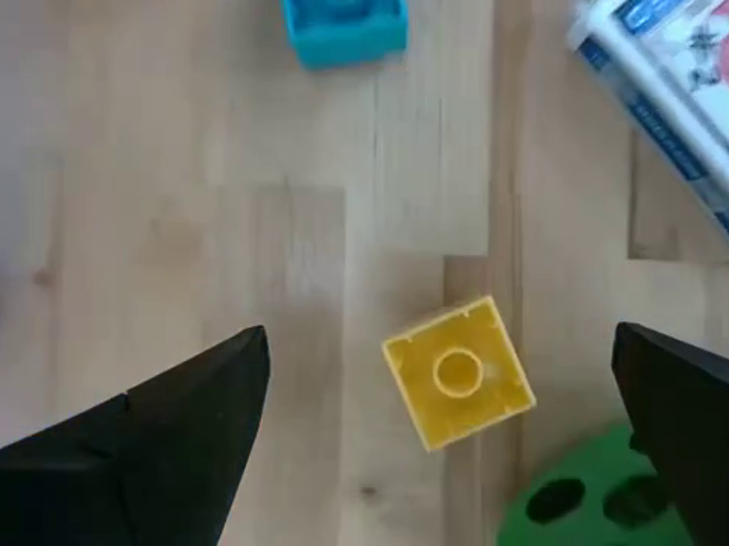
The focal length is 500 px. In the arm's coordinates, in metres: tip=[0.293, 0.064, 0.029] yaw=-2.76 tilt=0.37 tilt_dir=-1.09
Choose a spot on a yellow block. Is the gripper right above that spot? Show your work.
Yellow block: at (457, 373)
Spot straight below the gripper: (447, 335)
Gap right in the image ≈ 0.003 m
Gap up in the image ≈ -0.011 m
Image right, in the arm's axes = (cos(yaw), sin(yaw)) = (cos(-2.76), sin(-2.76)) = (-0.928, -0.372)
Image up, in the arm's axes = (-sin(yaw), cos(yaw)) = (0.372, -0.928)
Move = gap right * image right + gap up * image up = 0.003 * (-0.928, -0.372) + (-0.011) * (0.372, -0.928) = (-0.007, 0.009) m
Goal = tip + move = (0.293, 0.064) + (-0.007, 0.009) = (0.286, 0.073) m
Length of the move = sqrt((-0.007)^2 + 0.009^2) = 0.011 m
Lined up (within 0.02 m)? 0.011 < 0.02, so yes
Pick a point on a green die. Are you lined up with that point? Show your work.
Green die: at (591, 493)
Spot straight below the gripper: (447, 335)
Gap right in the image ≈ 0.045 m
Gap up in the image ≈ -0.048 m
Image right, in the arm's axes = (cos(yaw), sin(yaw)) = (cos(-2.76), sin(-2.76)) = (-0.928, -0.372)
Image up, in the arm's axes = (-sin(yaw), cos(yaw)) = (0.372, -0.928)
Move = gap right * image right + gap up * image up = 0.045 * (-0.928, -0.372) + (-0.048) * (0.372, -0.928) = (-0.060, 0.028) m
Goal = tip + move = (0.293, 0.064) + (-0.060, 0.028) = (0.233, 0.092) m
Length of the move = sqrt((-0.060)^2 + 0.028^2) = 0.066 m
Lined up (within 0.02 m)? 0.066 >= 0.02, so no
